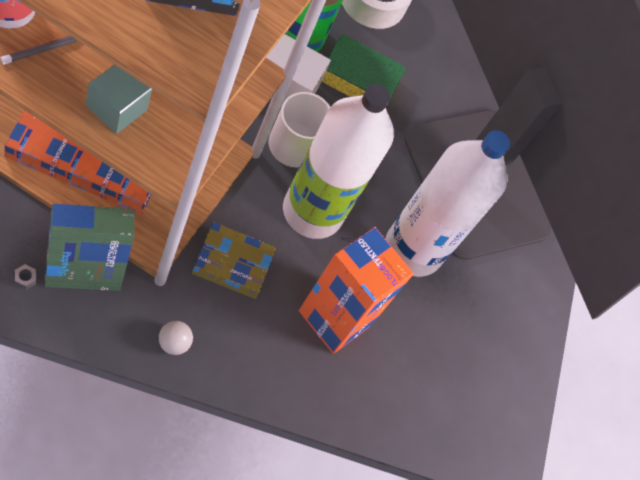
Say the depth of the bottle at [339, 163]. Measure in meters. Round it. 1.4
The sponge at [360, 68] and pixel [97, 260]: which is further from the camera? sponge at [360, 68]
The cube at [117, 98] is how far from the camera in meters? Round it. 1.3
I'd like the distance from the camera to the box at [88, 246]. Measure in meters. Round it. 1.4
what depth is pixel [417, 200] at
Measure in meters. Round it. 1.5
farther from camera: pixel [617, 313] or pixel [407, 215]? pixel [617, 313]
distance camera pixel [100, 273]
Measure in meters. Round it. 1.5
Please tell me the depth of pixel [119, 153] as seen from the camera. Measure in meters. Round it. 1.4
